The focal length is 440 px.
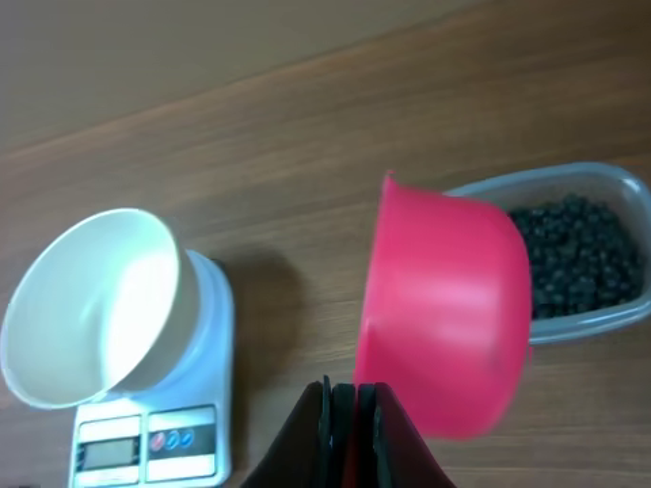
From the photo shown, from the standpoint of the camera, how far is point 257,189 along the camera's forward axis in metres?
0.493

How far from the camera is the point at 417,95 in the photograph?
1.560 feet

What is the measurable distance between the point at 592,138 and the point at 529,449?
27.5cm

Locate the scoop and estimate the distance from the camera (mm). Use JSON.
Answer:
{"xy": [444, 319], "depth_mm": 110}

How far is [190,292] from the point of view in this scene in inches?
14.30

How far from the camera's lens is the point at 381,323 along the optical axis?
0.112 metres

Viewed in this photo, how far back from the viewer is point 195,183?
1.732 feet

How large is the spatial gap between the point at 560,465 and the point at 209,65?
1.836 ft

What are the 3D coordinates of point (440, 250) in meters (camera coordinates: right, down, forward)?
(0.031, 0.002, 0.118)

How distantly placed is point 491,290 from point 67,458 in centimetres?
46.4

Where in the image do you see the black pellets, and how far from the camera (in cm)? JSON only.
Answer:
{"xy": [578, 251], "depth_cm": 29.2}

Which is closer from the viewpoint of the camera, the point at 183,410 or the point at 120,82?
the point at 183,410

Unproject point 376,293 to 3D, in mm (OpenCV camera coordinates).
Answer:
(13, 13, 115)

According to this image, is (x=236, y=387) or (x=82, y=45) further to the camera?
(x=82, y=45)

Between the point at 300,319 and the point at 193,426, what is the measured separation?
0.125 m

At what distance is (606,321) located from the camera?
0.261 m

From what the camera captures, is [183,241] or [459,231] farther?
[183,241]

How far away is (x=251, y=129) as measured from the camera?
1.767 ft

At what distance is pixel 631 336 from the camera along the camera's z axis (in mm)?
309
